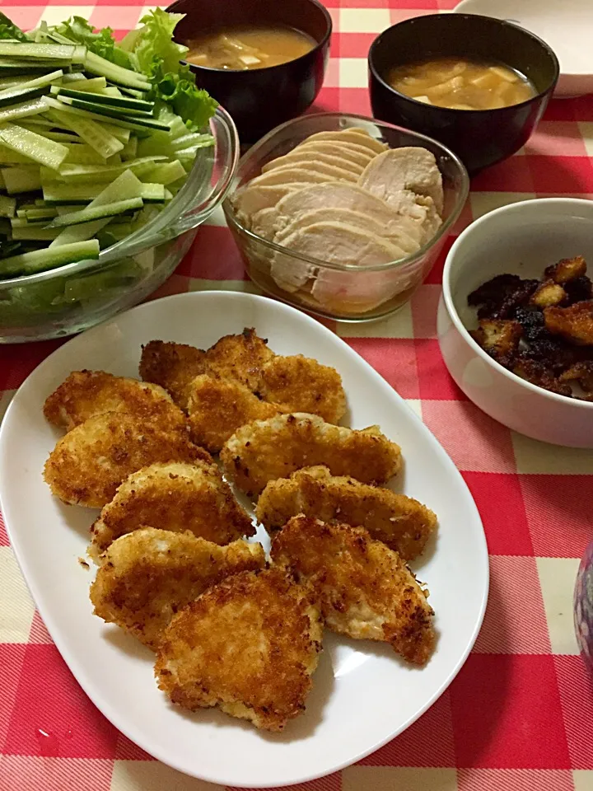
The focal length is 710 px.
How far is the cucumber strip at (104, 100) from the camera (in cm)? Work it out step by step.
Edges: (56, 94), (153, 109)
Actual size ≈ 5.5 cm
Size in the image = √((153 − 56)² + (109 − 94)²) = 98 px
Distance = focal length × actual size ÷ size in the image = 710 × 5.5 ÷ 98 = 39.8 cm
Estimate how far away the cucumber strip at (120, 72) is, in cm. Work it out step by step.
Edges: (84, 59), (150, 89)
Actual size ≈ 4.3 cm
Size in the image = √((150 − 84)² + (89 − 59)²) = 72 px
Distance = focal length × actual size ÷ size in the image = 710 × 4.3 ÷ 72 = 42.4 cm
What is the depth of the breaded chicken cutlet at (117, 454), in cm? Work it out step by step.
Edges: (50, 490), (185, 434)
Actual size ≈ 7.1 cm
Size in the image = √((185 − 50)² + (490 − 434)²) = 146 px
Distance = focal length × actual size ÷ size in the image = 710 × 7.1 ÷ 146 = 34.5 cm
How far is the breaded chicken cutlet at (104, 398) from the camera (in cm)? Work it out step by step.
Edges: (43, 410), (182, 411)
Actual size ≈ 7.2 cm
Size in the image = √((182 − 43)² + (411 − 410)²) = 139 px
Distance = focal length × actual size ÷ size in the image = 710 × 7.2 ÷ 139 = 36.8 cm
